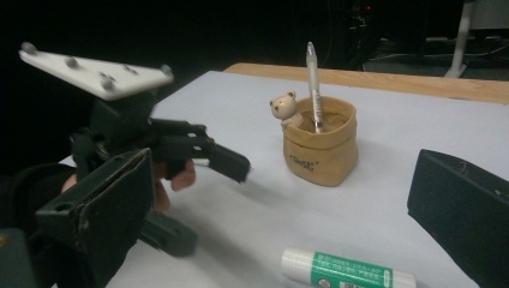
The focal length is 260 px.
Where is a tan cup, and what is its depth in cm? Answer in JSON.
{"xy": [321, 154], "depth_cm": 26.3}
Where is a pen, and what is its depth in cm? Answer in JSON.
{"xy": [311, 63], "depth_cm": 29.1}
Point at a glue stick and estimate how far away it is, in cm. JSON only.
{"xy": [324, 270], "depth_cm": 19.9}
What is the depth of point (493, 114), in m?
0.32
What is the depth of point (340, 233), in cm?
24.6
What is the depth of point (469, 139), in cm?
29.4
